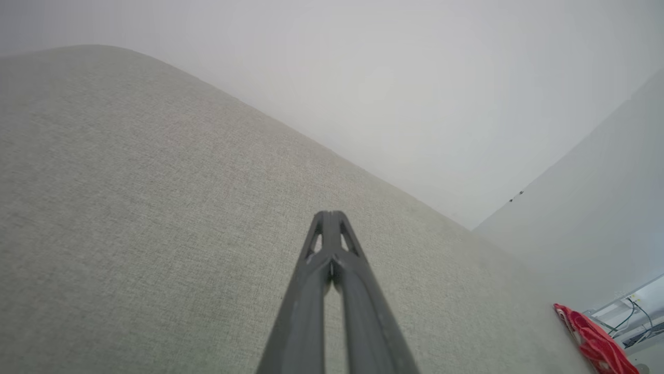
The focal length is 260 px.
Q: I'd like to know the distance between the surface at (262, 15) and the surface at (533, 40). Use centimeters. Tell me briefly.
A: I get 59.4 centimetres.
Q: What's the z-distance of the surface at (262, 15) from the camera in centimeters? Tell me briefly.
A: 52.5 centimetres, roughly.
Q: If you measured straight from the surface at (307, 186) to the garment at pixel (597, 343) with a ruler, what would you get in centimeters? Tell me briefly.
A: Just about 56.8 centimetres.
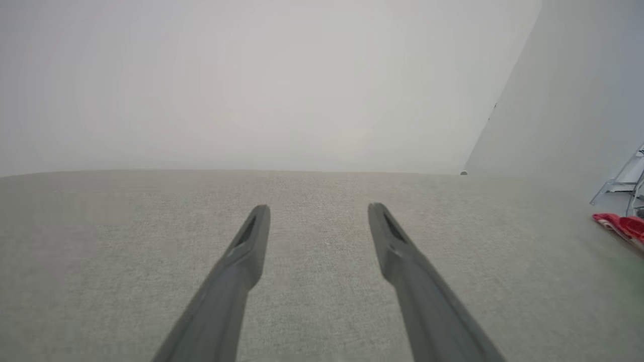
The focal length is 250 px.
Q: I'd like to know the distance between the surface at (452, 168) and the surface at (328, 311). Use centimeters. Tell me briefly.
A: I get 70.3 centimetres.
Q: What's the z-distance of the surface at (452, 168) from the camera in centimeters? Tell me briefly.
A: 75.8 centimetres, roughly.
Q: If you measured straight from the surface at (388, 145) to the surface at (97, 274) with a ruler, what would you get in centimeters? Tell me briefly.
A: Just about 59.9 centimetres.
